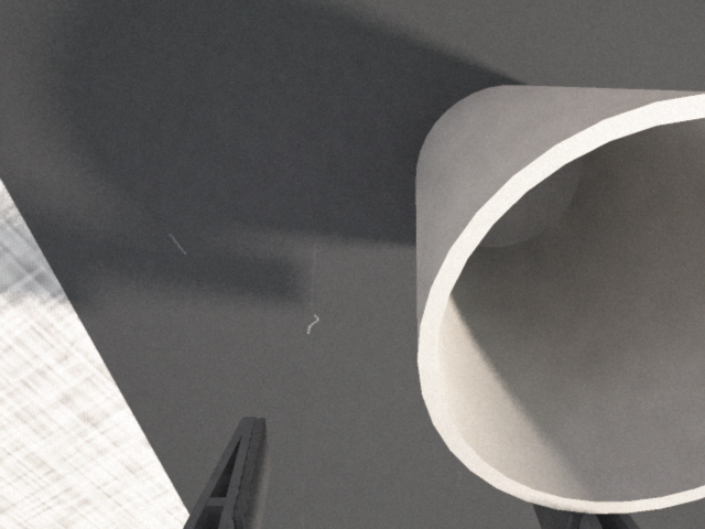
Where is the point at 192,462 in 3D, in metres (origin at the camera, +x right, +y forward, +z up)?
(-0.065, 0.219, -0.080)

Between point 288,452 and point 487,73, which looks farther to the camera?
point 288,452

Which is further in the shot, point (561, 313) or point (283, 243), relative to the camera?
point (283, 243)

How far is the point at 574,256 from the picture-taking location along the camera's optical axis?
15.8cm

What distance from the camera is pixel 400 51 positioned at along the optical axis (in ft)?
0.504

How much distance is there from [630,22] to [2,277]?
0.690ft

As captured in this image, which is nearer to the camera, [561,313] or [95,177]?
[561,313]

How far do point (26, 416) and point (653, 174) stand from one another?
0.227 meters

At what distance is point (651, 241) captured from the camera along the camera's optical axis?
135mm

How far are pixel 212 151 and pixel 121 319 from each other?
70 mm

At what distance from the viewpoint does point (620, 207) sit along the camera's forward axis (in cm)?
14.7

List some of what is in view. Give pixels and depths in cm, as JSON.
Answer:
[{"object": "cup", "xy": [567, 293], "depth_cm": 14.9}]

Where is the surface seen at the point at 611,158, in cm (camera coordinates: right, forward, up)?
(7.0, 14.7, 2.9)

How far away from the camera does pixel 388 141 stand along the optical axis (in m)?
0.165

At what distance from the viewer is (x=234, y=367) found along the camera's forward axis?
7.86 inches

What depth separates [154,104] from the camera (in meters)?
0.159

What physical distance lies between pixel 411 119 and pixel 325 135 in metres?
0.026

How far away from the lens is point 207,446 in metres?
0.216
